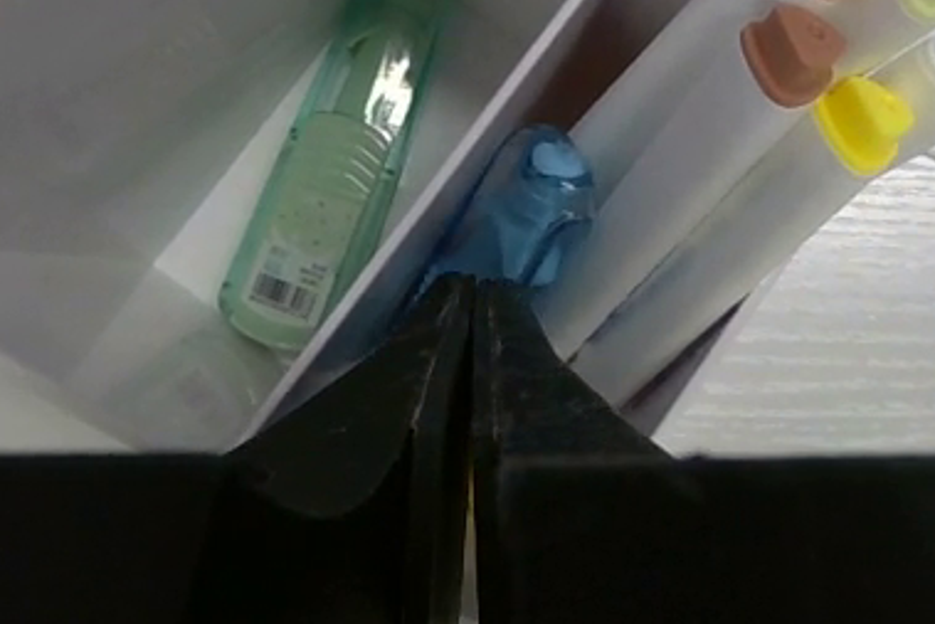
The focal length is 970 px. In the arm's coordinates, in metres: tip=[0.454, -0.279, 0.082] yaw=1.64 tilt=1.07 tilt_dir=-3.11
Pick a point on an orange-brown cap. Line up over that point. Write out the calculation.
Orange-brown cap: at (790, 45)
Spot straight below the gripper: (468, 314)
Gap right in the image: about 0.037 m
Gap up in the image: about 0.026 m
Image right, in the arm's axes = (cos(yaw), sin(yaw)) = (cos(1.64), sin(1.64)) = (-0.069, 0.998)
Image up, in the arm's axes = (-sin(yaw), cos(yaw)) = (-0.998, -0.069)
Move = gap right * image right + gap up * image up = 0.037 * (-0.069, 0.998) + 0.026 * (-0.998, -0.069) = (-0.029, 0.035) m
New position = tip + move = (0.454, -0.279) + (-0.029, 0.035) = (0.425, -0.244) m
Length of the move = sqrt((-0.029)^2 + 0.035^2) = 0.045 m
Lined up before the move (within 0.02 m)? 0.045 >= 0.02, so no
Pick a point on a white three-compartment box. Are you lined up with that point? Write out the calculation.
White three-compartment box: at (50, 186)
Spot straight below the gripper: (468, 314)
Gap right in the image: about -0.064 m
Gap up in the image: about 0.016 m
Image right, in the arm's axes = (cos(yaw), sin(yaw)) = (cos(1.64), sin(1.64)) = (-0.069, 0.998)
Image up, in the arm's axes = (-sin(yaw), cos(yaw)) = (-0.998, -0.069)
Move = gap right * image right + gap up * image up = -0.064 * (-0.069, 0.998) + 0.016 * (-0.998, -0.069) = (-0.012, -0.065) m
New position = tip + move = (0.454, -0.279) + (-0.012, -0.065) = (0.442, -0.344) m
Length of the move = sqrt((-0.012)^2 + (-0.065)^2) = 0.066 m
Lined up (within 0.02 m)? 0.066 >= 0.02, so no
